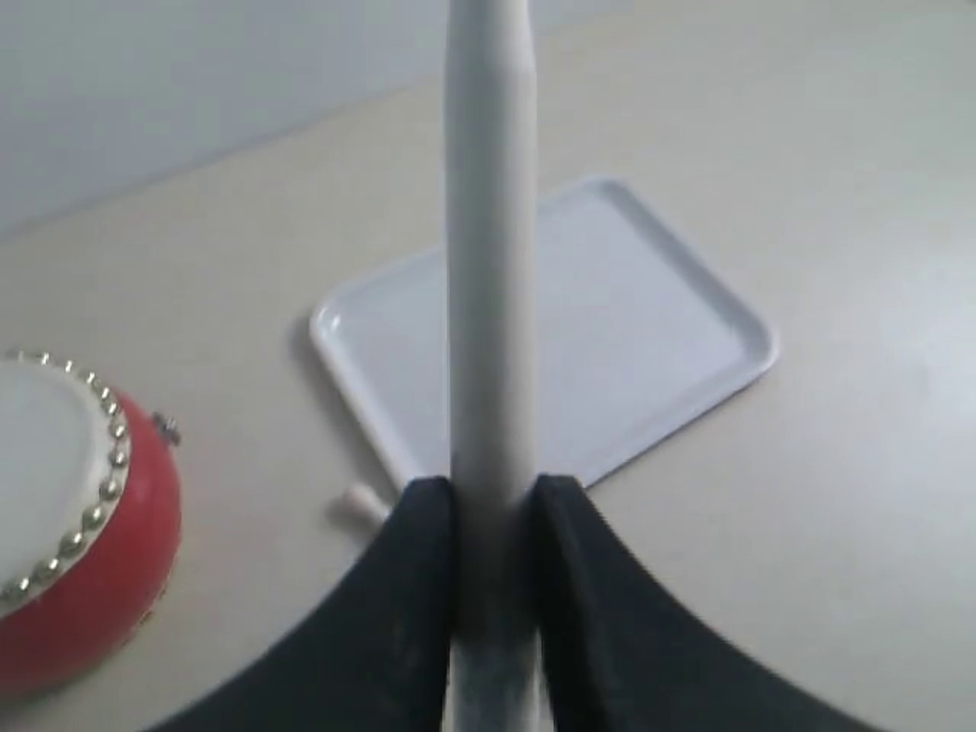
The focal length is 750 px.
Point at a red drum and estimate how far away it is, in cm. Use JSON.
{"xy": [89, 484], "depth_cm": 30.9}
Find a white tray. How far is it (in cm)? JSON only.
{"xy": [648, 342], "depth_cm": 49.3}
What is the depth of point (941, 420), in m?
0.473
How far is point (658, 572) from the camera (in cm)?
40.6
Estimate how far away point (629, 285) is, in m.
0.519
